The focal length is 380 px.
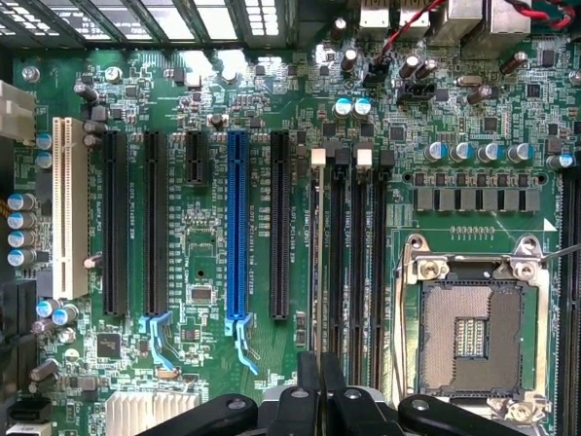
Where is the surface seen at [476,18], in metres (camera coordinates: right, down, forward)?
(0.079, -0.084, 0.162)

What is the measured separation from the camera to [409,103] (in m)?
0.190

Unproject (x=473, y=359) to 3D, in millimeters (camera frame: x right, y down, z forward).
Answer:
(91, 71, 190)

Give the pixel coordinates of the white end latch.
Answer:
(318, 157)

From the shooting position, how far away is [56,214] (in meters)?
0.177

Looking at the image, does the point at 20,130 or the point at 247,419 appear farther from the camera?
the point at 20,130

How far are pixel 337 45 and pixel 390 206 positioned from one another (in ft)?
0.278

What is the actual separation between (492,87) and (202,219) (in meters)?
0.159

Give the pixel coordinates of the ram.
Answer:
(318, 256)

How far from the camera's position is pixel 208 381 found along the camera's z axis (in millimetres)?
194

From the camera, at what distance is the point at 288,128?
0.191m

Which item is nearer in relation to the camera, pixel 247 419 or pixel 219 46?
pixel 247 419

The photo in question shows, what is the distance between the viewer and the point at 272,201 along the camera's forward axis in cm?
18.6

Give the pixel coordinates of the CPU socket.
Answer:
[469, 339]

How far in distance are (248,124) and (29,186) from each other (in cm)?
11.6

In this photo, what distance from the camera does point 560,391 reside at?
0.624 ft

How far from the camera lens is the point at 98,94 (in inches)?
7.55

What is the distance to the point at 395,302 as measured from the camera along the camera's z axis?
0.624 ft

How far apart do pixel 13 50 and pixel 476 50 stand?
0.750ft
